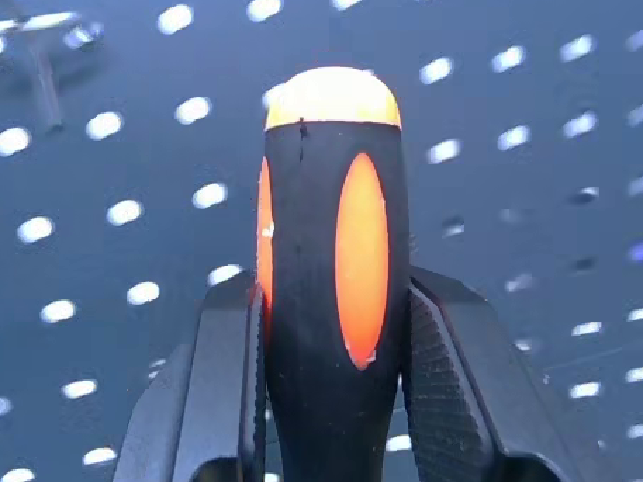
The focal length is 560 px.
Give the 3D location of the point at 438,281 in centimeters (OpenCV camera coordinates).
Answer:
(1.7, 0.6, 8.5)

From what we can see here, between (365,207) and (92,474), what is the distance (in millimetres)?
118

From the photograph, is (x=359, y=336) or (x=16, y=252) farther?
(x=16, y=252)

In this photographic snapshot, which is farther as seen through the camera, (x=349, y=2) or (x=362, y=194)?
(x=349, y=2)

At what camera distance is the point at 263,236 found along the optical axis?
8.3 centimetres

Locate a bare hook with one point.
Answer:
(30,42)

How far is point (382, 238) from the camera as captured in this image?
0.080 metres

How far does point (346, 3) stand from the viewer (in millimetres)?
137

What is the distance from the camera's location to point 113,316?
139mm

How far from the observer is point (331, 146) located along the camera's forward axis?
0.077m

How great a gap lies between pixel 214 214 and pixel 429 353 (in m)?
0.080

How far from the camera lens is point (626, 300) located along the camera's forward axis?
17.2 cm

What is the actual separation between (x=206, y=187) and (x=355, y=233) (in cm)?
7.1

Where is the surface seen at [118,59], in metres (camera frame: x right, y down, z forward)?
(-0.048, -0.043, 0.129)

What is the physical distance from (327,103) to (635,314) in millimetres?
141

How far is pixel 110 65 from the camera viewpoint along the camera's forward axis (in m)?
0.129

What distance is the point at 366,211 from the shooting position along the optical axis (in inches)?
3.09

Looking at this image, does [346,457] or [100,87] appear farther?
[100,87]
